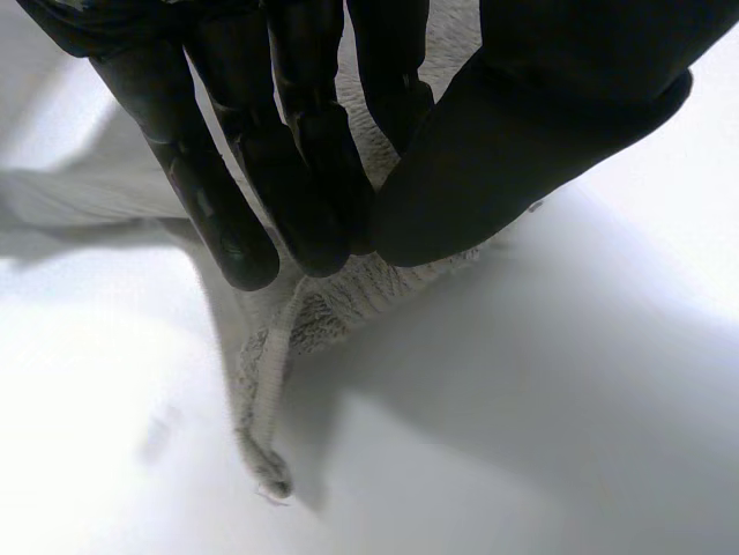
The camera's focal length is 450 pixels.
the surface at 16,125 distance from the surface at 39,71: 8.2 centimetres
the surface at 16,125 range from camera: 55.2 centimetres
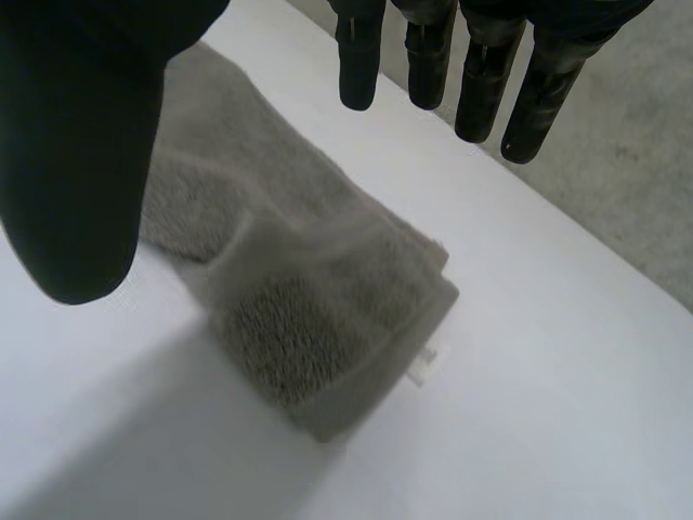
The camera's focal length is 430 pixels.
the surface at 639,340 distance from the surface at 663,271: 17.7 centimetres
the surface at 636,169 range from camera: 56.0 centimetres
